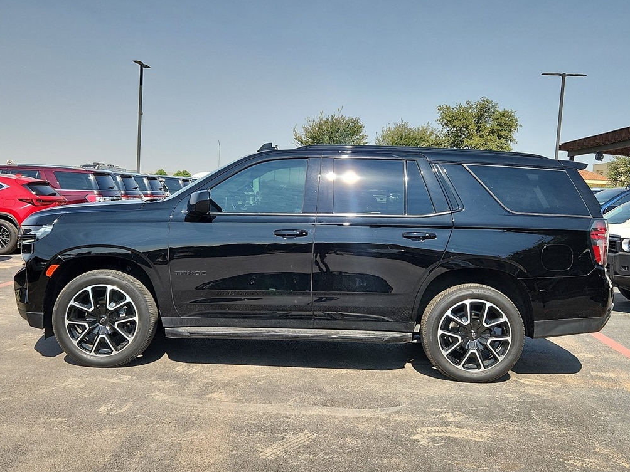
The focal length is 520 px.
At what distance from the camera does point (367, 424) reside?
3.34 meters

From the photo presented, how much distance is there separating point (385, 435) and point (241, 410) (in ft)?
3.23

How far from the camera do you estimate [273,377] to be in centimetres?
416

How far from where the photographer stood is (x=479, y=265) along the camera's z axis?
4.09 m

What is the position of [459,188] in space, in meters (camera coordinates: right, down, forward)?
(1.17, -0.38, 4.20)

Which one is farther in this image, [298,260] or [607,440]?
[298,260]

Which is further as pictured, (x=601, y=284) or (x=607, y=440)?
(x=601, y=284)

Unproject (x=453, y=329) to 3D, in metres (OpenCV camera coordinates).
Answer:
(1.12, 0.75, 4.16)

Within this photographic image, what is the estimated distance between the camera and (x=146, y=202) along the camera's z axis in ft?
14.4

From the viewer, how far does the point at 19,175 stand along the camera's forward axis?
11.3 metres

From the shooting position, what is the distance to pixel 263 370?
14.2 feet

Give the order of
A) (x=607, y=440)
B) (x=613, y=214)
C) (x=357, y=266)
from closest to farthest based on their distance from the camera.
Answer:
(x=607, y=440)
(x=357, y=266)
(x=613, y=214)

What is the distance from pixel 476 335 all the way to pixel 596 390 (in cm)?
101

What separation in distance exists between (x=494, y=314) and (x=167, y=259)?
265 cm

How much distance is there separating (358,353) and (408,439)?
1.71 m

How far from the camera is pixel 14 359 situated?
444 centimetres

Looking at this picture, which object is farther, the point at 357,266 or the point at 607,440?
the point at 357,266

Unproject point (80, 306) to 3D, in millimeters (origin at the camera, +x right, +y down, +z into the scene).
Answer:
(-1885, 570, 4184)

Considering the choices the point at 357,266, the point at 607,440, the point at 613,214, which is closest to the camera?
the point at 607,440

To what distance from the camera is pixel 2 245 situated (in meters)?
11.0

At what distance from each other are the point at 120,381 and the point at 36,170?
10.1m

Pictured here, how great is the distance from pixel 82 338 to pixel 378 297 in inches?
95.9

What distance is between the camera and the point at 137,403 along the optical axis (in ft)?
11.8
